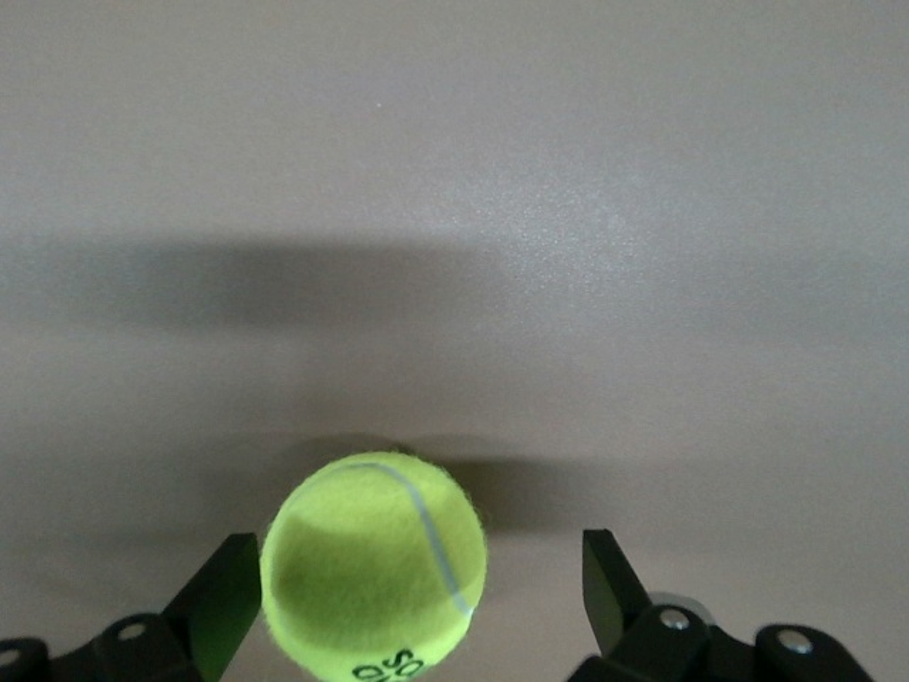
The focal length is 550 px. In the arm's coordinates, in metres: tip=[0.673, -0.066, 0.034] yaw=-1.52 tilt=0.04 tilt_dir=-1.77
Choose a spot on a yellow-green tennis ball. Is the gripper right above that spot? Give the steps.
Yellow-green tennis ball: at (374, 550)
Spot straight below the gripper: (421, 543)
Gap right in the picture ≈ -0.012 m
Gap up in the picture ≈ 0.007 m
Picture right, in the arm's axes = (cos(yaw), sin(yaw)) = (cos(-1.52), sin(-1.52)) = (0.051, -0.999)
Picture up, in the arm's axes = (-sin(yaw), cos(yaw)) = (0.999, 0.051)
Move = gap right · picture right + gap up · picture up = -0.012 · (0.051, -0.999) + 0.007 · (0.999, 0.051) = (0.006, 0.012) m
Goal = tip + move = (0.673, -0.066) + (0.006, 0.012) = (0.679, -0.054) m
Distance to move = √(0.006² + 0.012²) = 0.013 m
Lined up (within 0.02 m)? 0.013 < 0.02, so yes
